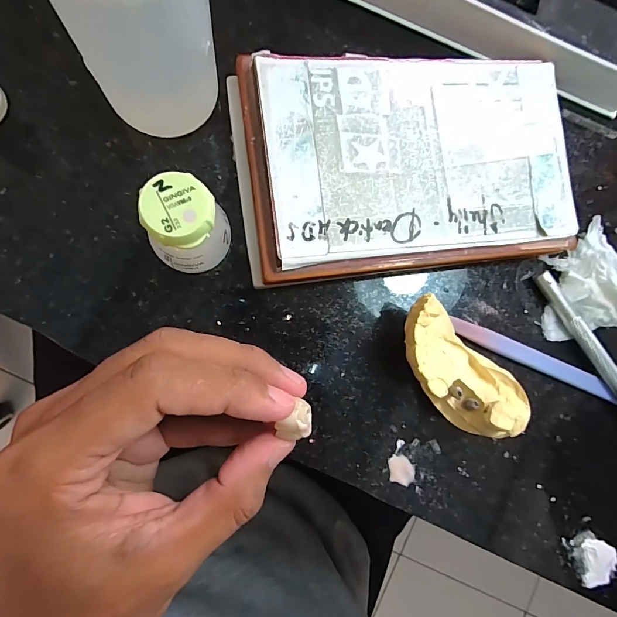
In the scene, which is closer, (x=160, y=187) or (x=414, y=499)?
(x=160, y=187)

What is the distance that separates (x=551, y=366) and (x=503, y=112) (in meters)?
0.128

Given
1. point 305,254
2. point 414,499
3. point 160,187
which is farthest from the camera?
point 414,499

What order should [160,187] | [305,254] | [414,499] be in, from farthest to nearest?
1. [414,499]
2. [305,254]
3. [160,187]

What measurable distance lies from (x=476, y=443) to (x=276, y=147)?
0.167 m

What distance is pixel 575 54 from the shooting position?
179mm

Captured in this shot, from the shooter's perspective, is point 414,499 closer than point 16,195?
No

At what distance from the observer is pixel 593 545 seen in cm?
18.6

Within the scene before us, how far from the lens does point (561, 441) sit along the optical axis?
18.8cm

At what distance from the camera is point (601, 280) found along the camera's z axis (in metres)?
0.180

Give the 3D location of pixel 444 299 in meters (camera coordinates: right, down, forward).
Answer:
(0.068, -0.005, 0.183)

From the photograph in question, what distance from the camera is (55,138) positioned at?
0.514 feet

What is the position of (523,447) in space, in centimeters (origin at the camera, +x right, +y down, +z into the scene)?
(10.9, 7.0, 18.4)

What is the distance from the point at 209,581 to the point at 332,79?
360 mm

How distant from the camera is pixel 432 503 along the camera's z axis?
175mm

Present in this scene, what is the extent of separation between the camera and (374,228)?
154mm

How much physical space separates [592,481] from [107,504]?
0.739 ft

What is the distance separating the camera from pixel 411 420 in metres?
0.176

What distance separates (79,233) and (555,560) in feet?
0.899

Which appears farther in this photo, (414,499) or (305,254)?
(414,499)

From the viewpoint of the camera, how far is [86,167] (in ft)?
0.517

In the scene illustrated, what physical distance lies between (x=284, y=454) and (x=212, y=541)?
0.118 feet

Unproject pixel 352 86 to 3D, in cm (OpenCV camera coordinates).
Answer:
(1.9, -9.5, 15.5)
